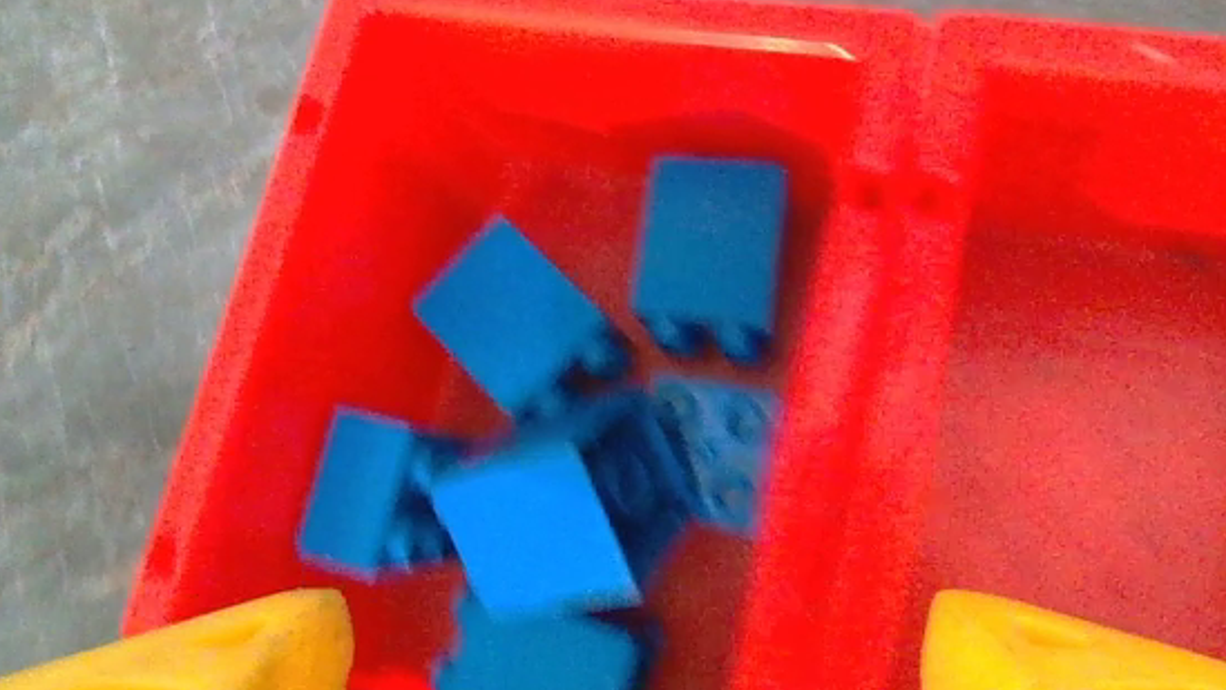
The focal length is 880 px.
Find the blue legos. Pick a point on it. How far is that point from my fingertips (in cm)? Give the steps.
Where the fingertips would meet: at (640, 633), depth ≈ 9.3 cm
Blue legos: at (528, 523), depth ≈ 17.0 cm
Ahead = object depth - fingertip depth = 17.0 - 9.3 = 7.7 cm
Right of the fingertips ≈ -2.2 cm
Down from the fingertips ≈ 0.7 cm
Straight-line distance = sqrt(ahead^2 + right^2 + down^2) = sqrt(7.7^2 + (-2.2)^2 + 0.7^2) = 8.0 cm
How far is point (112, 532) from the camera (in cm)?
25.4
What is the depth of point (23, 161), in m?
0.297
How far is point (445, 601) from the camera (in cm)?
22.2
